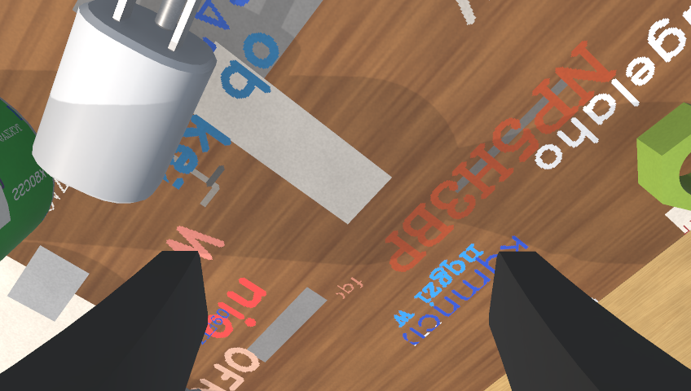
Q: Not the pixel distance, the real one: how far is point (313,244) from the charger at pixel (123,98), in mm? A rough figure will do.
A: 74 millimeters
Q: Let me check the distance from point (466,245) to point (577,196). [mm] A rough figure will do.
A: 36 millimeters
Q: farther from camera: point (302,210) or the charger at pixel (123,98)?
A: point (302,210)
Q: Need the camera-distance difference: point (661,341) minus point (41,327). [mm] A rough figure will do.
A: 794 millimeters
Q: What depth would a depth sensor at the camera report for point (279,207), in mm? A rough figure will do.
A: 159 millimeters
Q: Guess how far point (466,245) is from the lens. [mm] A rough figure will do.
A: 165 millimeters
